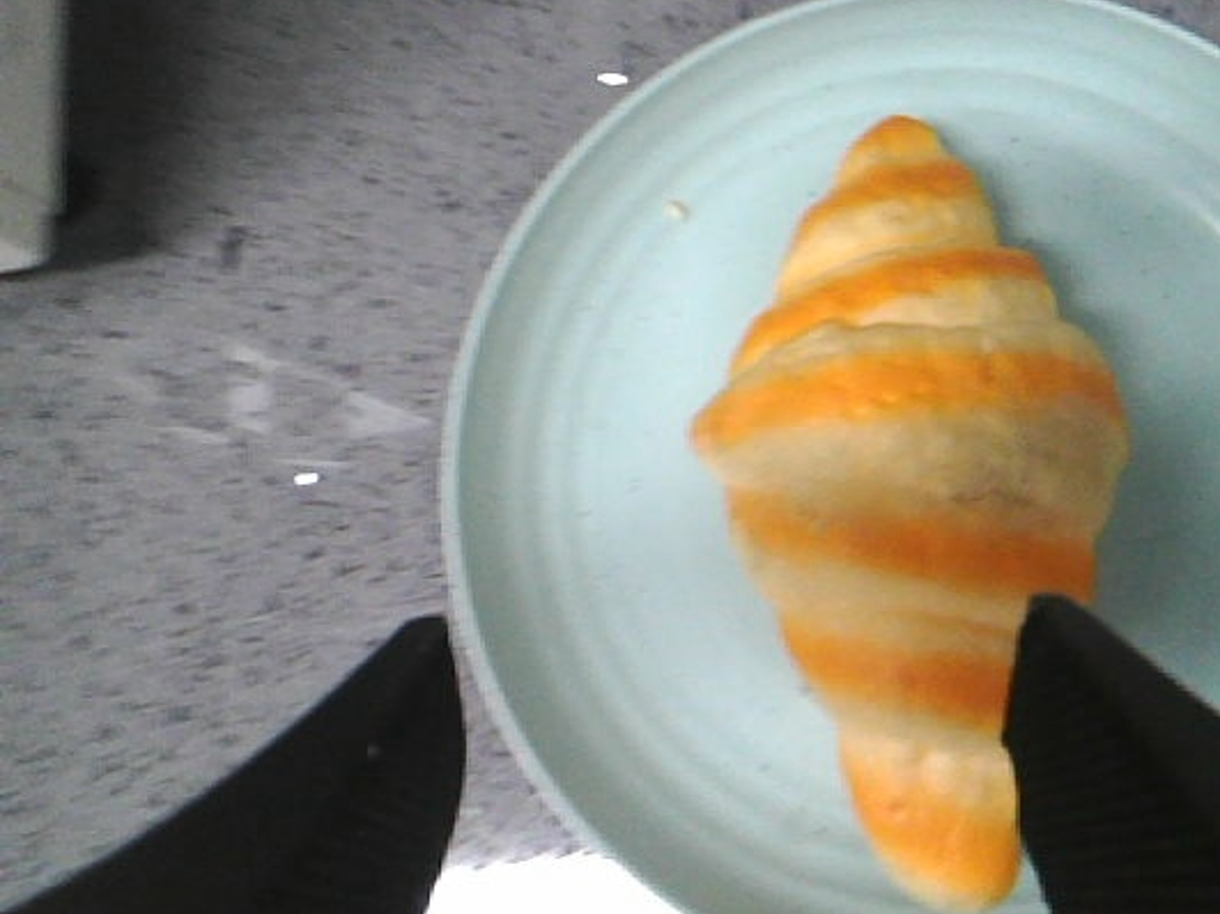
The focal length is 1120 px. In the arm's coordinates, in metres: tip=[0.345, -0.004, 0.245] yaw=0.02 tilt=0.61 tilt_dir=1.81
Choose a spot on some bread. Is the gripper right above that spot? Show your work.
Bread: pixel (910, 437)
Going straight down, the gripper lands at: (828, 672)
Error right in the image ≈ 0.019 m
Error up in the image ≈ 0.041 m
Image right, in the arm's axes = (cos(yaw), sin(yaw)) = (cos(0.02), sin(0.02)) = (1.000, 0.020)
Image up, in the arm's axes = (-sin(yaw), cos(yaw)) = (-0.020, 1.000)
Move = error right * image right + error up * image up = 0.019 * (1.000, 0.020) + 0.041 * (-0.020, 1.000) = (0.018, 0.041) m
Goal = tip + move = (0.345, -0.004) + (0.018, 0.041) = (0.363, 0.037) m
Distance to move = sqrt(0.018^2 + 0.041^2) = 0.045 m
Lined up (within 0.02 m)? 0.045 >= 0.02, so no
